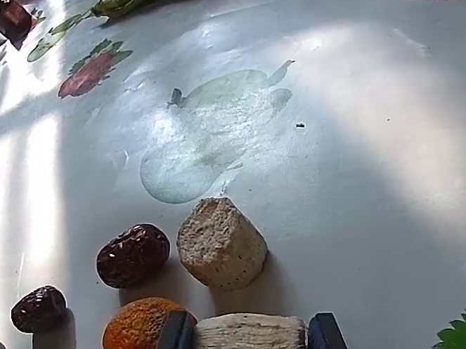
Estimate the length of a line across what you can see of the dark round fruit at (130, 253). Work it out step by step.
Physical span ≈ 2.0 cm
Endpoints: (119, 235), (147, 279)
Span in pixels = √((147 - 119)² + (279 - 235)²) = 52 px
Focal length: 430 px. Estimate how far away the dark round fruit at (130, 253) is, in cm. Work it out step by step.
Distance = focal length × physical span / span in pixels = 430 × 2.0 / 52 = 16.5 cm
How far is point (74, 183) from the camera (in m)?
0.234
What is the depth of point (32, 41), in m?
0.500
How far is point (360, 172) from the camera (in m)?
0.160
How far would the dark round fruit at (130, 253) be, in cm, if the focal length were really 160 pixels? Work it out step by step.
Distance = focal length × physical span / span in pixels = 160 × 2.0 / 52 = 6.2 cm
